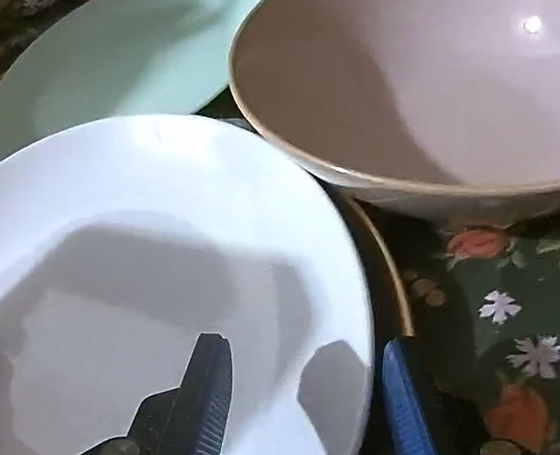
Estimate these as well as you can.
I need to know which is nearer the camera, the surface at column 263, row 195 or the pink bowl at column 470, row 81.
surface at column 263, row 195
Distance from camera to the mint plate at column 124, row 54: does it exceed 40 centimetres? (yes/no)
no
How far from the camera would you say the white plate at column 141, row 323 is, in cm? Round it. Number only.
15
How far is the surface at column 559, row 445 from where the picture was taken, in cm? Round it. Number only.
12
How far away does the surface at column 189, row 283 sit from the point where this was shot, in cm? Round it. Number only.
15
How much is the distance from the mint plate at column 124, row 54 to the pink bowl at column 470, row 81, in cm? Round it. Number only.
21
